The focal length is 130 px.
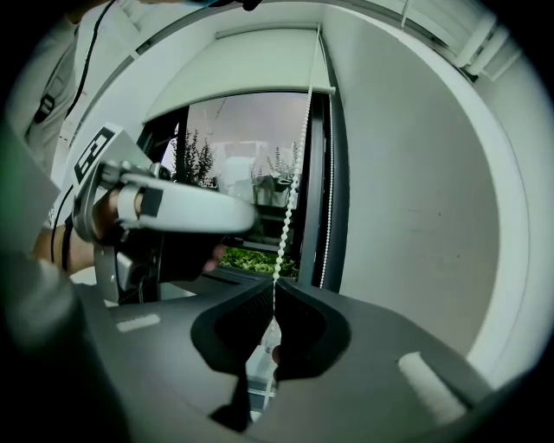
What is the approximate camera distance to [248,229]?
0.092m

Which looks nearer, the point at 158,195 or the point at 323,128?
the point at 158,195

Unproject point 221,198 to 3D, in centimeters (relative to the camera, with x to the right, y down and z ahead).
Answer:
(-3.8, -1.4, 8.1)

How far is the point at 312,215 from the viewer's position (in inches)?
11.24

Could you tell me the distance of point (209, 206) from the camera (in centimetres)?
7.8

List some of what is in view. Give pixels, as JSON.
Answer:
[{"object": "pale roller blind", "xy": [250, 73]}]

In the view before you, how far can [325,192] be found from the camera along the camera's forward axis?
30.4cm

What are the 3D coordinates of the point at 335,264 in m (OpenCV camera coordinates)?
(0.111, 0.088, 0.235)

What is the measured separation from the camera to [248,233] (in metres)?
0.094

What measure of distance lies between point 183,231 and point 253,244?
0.596m

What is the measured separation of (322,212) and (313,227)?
0.044m

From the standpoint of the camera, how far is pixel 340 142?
0.260 meters

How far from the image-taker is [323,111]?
315 mm

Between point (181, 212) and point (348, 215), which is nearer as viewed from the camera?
point (181, 212)

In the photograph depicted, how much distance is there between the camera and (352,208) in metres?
0.230

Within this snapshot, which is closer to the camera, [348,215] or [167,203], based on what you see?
[167,203]

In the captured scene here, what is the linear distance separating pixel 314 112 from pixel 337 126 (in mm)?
107

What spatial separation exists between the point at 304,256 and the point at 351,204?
0.146 m
